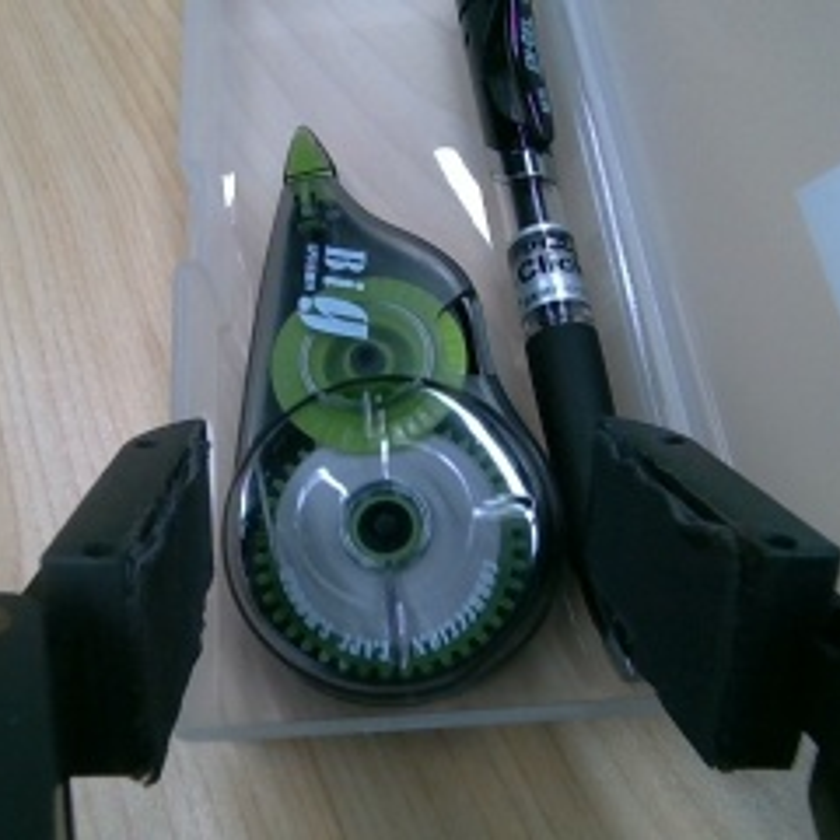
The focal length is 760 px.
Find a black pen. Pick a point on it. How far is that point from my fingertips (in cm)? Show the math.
Where the fingertips would meet: pixel (395, 464), depth ≈ 11.2 cm
Black pen: pixel (568, 313), depth ≈ 11.9 cm
Forward = object depth − fingertip depth = 11.9 − 11.2 = 0.7 cm
Right of the fingertips ≈ 2.8 cm
Down from the fingertips ≈ -2.3 cm
Distance = √(forward² + right² + down²) = √(0.7² + 2.8² + (-2.3)²) = 3.7 cm
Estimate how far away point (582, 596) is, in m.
0.112
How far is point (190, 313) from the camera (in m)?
0.146
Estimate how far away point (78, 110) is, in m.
0.170
